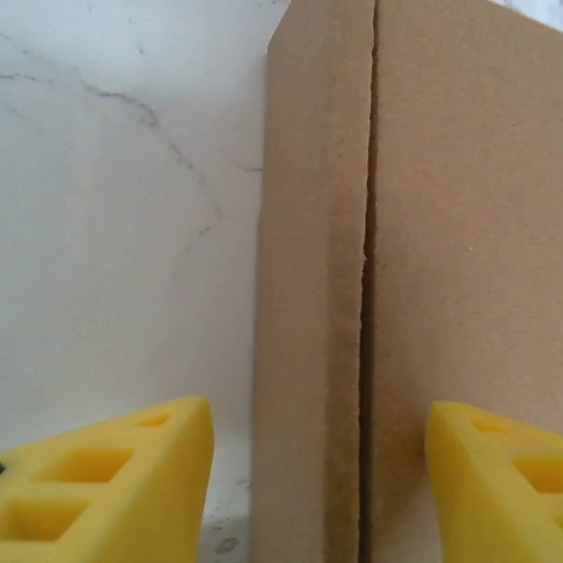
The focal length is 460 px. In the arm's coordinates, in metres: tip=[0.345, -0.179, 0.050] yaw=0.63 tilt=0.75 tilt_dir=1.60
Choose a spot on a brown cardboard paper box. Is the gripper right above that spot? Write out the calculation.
Brown cardboard paper box: pixel (504, 167)
Spot straight below the gripper: (322, 422)
Offset right in the picture: about 0.054 m
Offset up in the picture: about 0.062 m
Picture right, in the arm's axes = (cos(yaw), sin(yaw)) = (cos(0.63), sin(0.63)) = (0.808, 0.589)
Picture up, in the arm's axes = (-sin(yaw), cos(yaw)) = (-0.589, 0.808)
Move = offset right * picture right + offset up * picture up = 0.054 * (0.808, 0.589) + 0.062 * (-0.589, 0.808) = (0.007, 0.082) m
New position = tip + move = (0.345, -0.179) + (0.007, 0.082) = (0.352, -0.097) m
Distance to move = sqrt(0.007^2 + 0.082^2) = 0.082 m
Lined up (within 0.02 m)? 0.082 >= 0.02, so no
